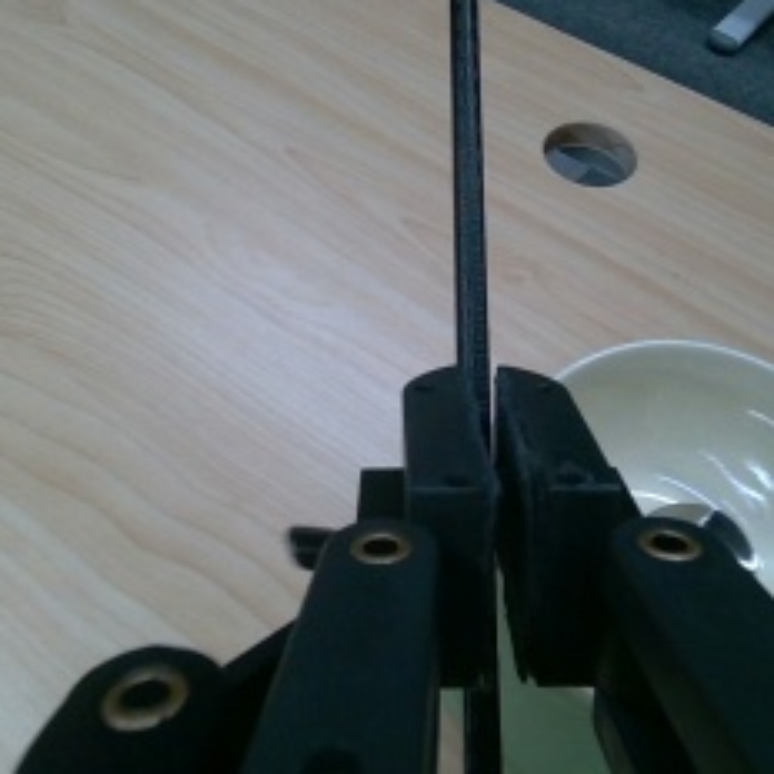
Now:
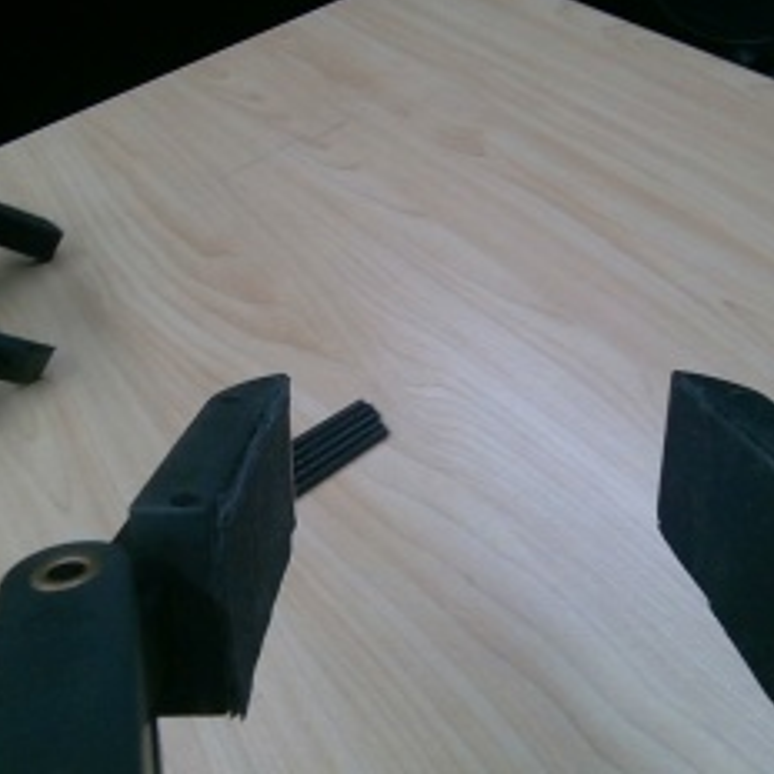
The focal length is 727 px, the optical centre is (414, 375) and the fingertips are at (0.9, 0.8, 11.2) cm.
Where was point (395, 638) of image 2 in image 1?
out of view
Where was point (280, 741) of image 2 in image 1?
out of view
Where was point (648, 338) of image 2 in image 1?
[215, 190]
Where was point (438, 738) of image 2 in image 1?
out of view
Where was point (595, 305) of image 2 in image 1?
[167, 164]
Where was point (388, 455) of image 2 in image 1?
out of view
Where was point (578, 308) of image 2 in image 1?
[150, 169]
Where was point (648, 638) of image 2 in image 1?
[192, 447]
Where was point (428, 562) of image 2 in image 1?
out of view
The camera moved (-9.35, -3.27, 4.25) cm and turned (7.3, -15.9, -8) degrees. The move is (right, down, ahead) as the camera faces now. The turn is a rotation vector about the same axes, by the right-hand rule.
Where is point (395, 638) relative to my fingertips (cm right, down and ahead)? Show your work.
In image 1: out of view, so can't triangulate
Depth ≈ 25.6 cm
Right of the camera = (x - centre x) * depth / focal length = (395 - 414) * 25.6 / 727 = -0.7 cm
Down from the camera = (y - centre y) * depth / focal length = (638 - 375) * 25.6 / 727 = 9.3 cm
From the fingertips = (right, down, depth) - fingertips = (-0.7, 9.3, 25.6) - (0.9, 0.8, 11.2) = (-1.6, 8.5, 14.4) cm
Between the fingers? no
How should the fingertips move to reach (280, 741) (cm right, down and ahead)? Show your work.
In image 1: out of view, so can't triangulate
Depth ≈ 23.8 cm
Right of the camera = (x - centre x) * depth / focal length = (280 - 414) * 23.8 / 727 = -4.4 cm
Down from the camera = (y - centre y) * depth / focal length = (741 - 375) * 23.8 / 727 = 12.0 cm
From the fingertips = (right, down, depth) - fingertips = (-4.4, 12.0, 23.8) - (0.9, 0.8, 11.2) = (-5.3, 11.2, 12.6) cm
Between the fingers? no
